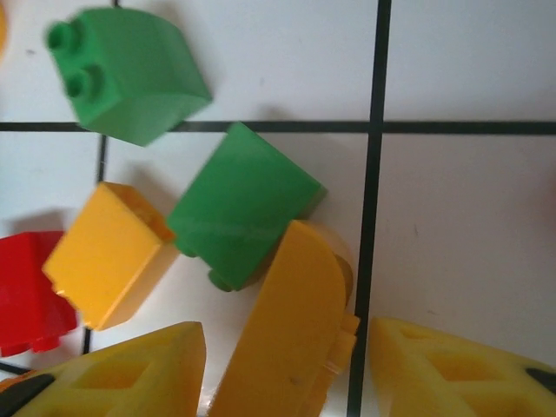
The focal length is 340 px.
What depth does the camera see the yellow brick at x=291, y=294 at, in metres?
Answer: It's 0.079 metres away.
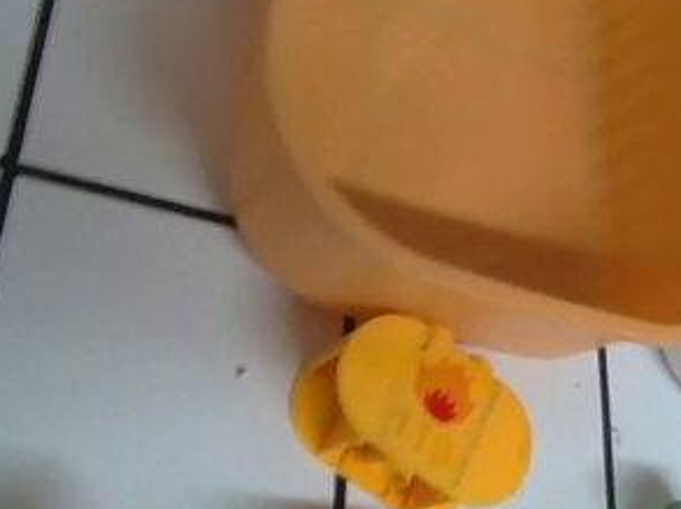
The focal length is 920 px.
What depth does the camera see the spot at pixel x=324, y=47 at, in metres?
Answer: It's 0.309 metres away.
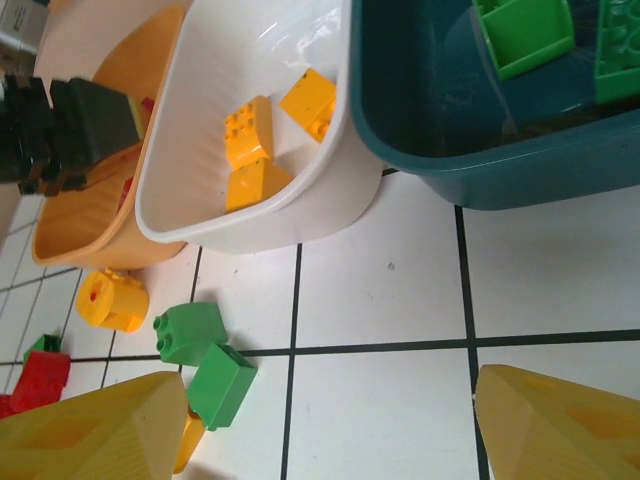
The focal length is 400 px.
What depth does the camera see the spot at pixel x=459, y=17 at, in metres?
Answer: It's 0.234 metres away.
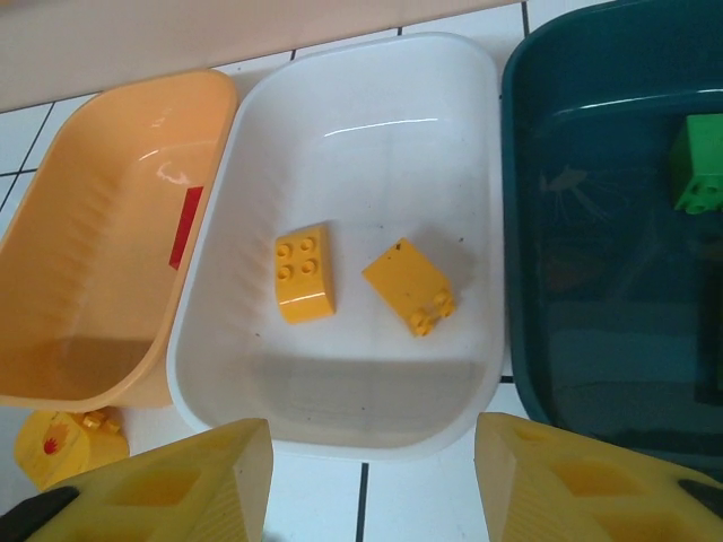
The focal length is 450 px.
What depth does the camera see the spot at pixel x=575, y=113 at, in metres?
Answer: It's 0.281 metres away.
